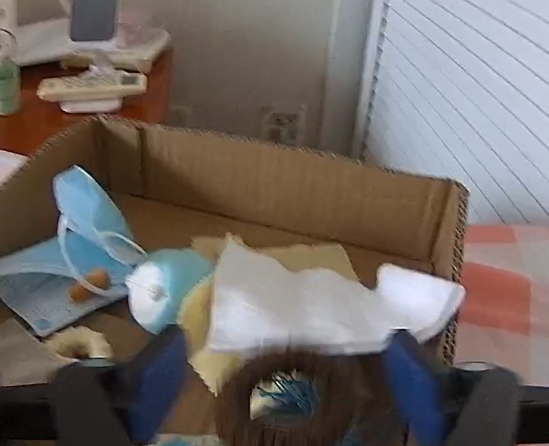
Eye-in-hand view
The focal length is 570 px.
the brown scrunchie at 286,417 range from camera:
22.6 cm
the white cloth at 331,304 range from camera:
25.8 cm
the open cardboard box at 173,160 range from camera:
36.7 cm
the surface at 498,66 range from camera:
51.6 cm
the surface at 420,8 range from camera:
69.4 cm
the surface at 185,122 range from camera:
98.5 cm
